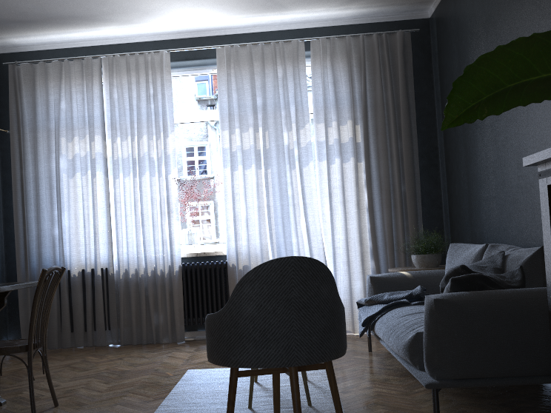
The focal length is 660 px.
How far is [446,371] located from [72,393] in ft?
7.82

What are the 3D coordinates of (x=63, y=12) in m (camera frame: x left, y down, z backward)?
(1.85, -1.69, -5.69)

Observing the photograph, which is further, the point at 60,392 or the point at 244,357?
the point at 60,392

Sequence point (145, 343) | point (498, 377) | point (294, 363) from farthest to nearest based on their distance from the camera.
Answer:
point (145, 343) > point (498, 377) > point (294, 363)

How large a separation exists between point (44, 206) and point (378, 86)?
133 inches

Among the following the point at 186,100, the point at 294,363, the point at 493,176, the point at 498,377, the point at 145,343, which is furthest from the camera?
the point at 186,100

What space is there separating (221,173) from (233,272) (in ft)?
3.47

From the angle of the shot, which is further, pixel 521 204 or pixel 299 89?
pixel 299 89

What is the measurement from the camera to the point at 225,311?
2759 millimetres

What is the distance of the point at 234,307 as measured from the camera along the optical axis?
2.73 m

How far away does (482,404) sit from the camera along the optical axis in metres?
3.33

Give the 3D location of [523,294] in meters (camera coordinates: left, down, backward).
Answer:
(-1.08, 0.39, -2.92)

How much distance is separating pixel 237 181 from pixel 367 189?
1209 mm

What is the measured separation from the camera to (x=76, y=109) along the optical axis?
20.7 feet

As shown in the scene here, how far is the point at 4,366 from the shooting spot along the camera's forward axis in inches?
206

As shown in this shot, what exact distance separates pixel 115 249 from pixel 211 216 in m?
1.01

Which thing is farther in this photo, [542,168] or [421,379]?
[421,379]

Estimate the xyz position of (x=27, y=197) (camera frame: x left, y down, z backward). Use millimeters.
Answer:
(2404, -84, -6256)

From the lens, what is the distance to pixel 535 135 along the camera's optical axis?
3.98 metres

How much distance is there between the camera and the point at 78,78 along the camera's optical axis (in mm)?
6279

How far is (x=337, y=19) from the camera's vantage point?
21.1 ft

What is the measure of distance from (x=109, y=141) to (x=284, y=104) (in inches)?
66.8

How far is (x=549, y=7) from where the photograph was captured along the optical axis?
12.1ft
